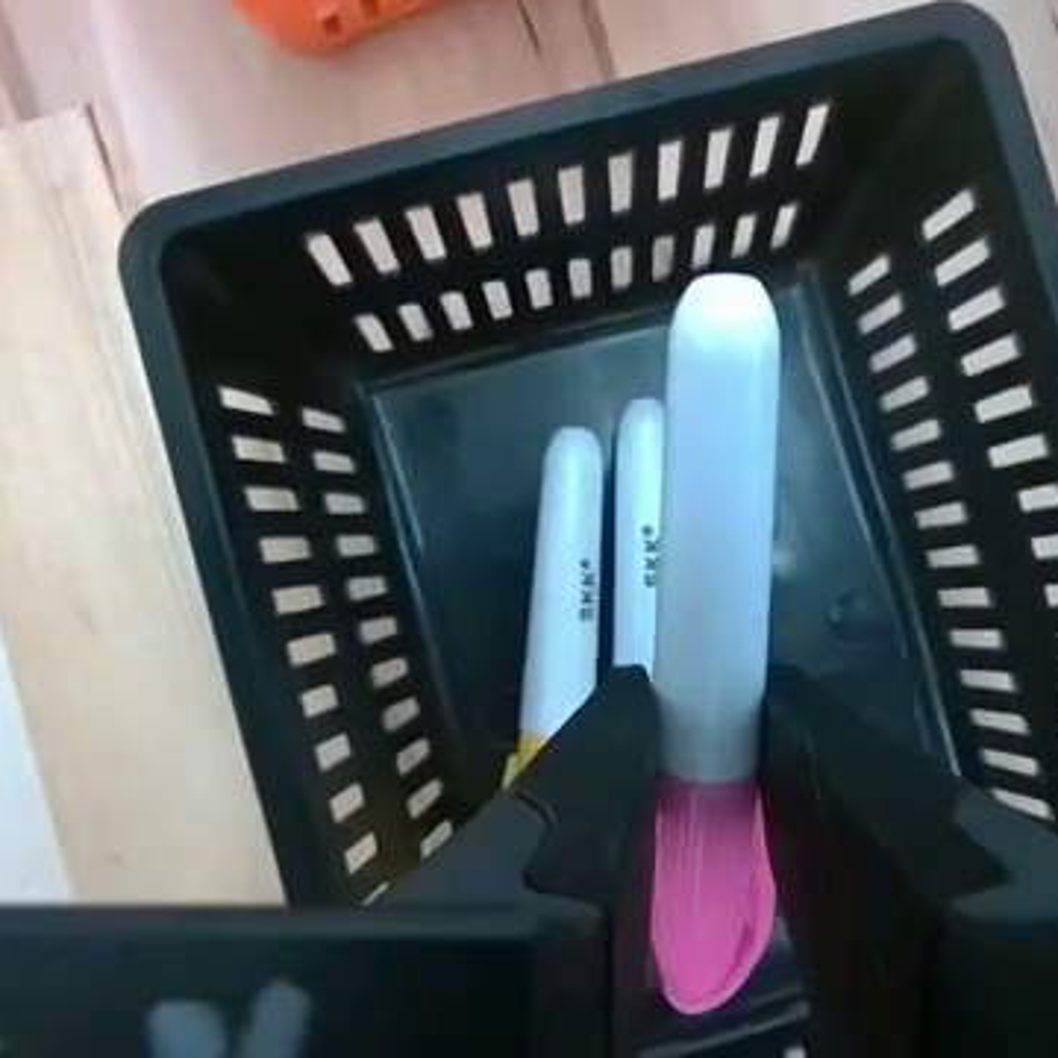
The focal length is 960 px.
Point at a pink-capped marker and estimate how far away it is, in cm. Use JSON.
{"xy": [715, 894], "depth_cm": 10.4}
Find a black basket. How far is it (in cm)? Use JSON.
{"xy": [404, 298], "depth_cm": 14.3}
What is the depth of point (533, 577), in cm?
16.5
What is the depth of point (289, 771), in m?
0.115
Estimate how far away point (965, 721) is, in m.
0.161
